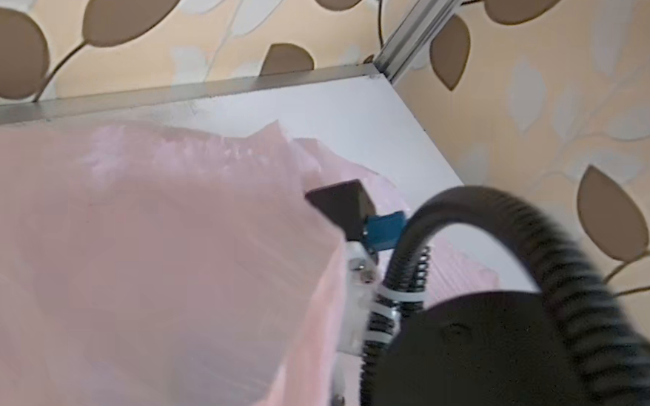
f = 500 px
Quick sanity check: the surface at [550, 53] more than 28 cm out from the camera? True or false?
True
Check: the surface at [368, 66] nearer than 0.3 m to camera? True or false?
False
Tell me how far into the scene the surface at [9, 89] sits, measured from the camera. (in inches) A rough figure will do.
16 in
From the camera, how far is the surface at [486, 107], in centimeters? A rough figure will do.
74 cm
